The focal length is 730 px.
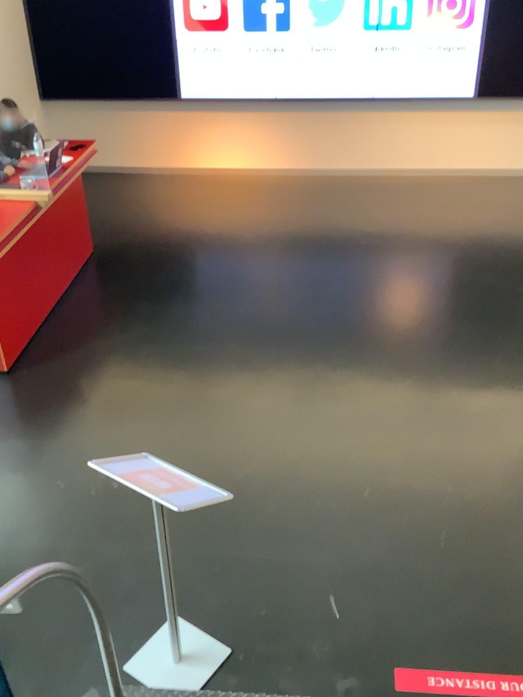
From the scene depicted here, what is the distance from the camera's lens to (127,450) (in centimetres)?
427

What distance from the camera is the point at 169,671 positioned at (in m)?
2.96

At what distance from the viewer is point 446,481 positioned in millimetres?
4040

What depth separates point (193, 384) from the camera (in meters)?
4.95

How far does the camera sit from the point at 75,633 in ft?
10.6

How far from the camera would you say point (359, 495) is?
13.0ft

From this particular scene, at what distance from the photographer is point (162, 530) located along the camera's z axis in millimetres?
2847

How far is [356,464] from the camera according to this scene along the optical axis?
4.19 m

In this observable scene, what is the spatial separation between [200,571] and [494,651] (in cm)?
137

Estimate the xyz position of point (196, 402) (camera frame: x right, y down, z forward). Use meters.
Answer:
(-0.42, 0.35, 4.74)

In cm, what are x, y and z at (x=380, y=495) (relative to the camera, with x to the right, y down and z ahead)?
(64, 80, 396)

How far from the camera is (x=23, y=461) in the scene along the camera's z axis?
14.0 feet

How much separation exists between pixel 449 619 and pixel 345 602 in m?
0.47

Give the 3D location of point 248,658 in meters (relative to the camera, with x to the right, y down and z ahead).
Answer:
(-0.05, 1.32, 3.11)
